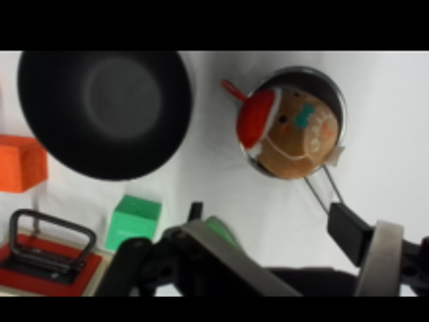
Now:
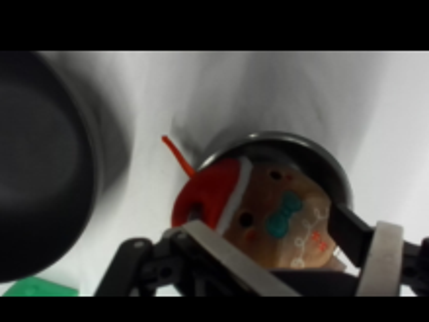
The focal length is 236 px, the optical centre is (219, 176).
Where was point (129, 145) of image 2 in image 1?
[193, 93]
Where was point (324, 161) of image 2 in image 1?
[323, 83]
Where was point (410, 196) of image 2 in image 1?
[384, 112]
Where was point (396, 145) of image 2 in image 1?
[371, 76]
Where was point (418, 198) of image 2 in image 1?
[389, 113]
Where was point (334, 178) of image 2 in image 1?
[330, 95]
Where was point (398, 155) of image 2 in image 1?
[373, 83]
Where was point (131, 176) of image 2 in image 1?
[195, 115]
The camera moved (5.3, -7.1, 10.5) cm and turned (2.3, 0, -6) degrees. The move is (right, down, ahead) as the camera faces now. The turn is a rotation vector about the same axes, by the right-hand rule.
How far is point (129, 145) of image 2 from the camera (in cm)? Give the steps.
Same point in image 1: (193, 93)
Lens distortion: small
Corrected for the turn = (193, 93) rotated by (-2.3, 0, 6) degrees = (202, 101)
Shift in x = 202 - 129 = 73 px
Pixels from centre = 202 - 219 = -17 px
Depth = (focal length * move right - pixels from centre * move ahead) / shift = (236 * 5.3 - (-17) * 10.5) / 73 = (1250.8 - (-178.5)) / 73 = 1429.3 / 73 = 19.6 cm
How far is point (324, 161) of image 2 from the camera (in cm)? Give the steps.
Same point in image 1: (323, 83)
Lens distortion: small
Corrected for the turn = (323, 83) rotated by (-2.3, 0, 6) degrees = (330, 105)
Shift in y = 105 - 161 = -56 px
Pixels from centre = 105 - 176 = -71 px
Depth = (focal length * move down - pixels from centre * move ahead) / shift = (236 * (-7.1) - (-71) * 10.5) / (-56) = (-1675.6 - (-745.5)) / (-56) = -930.1 / (-56) = 16.6 cm
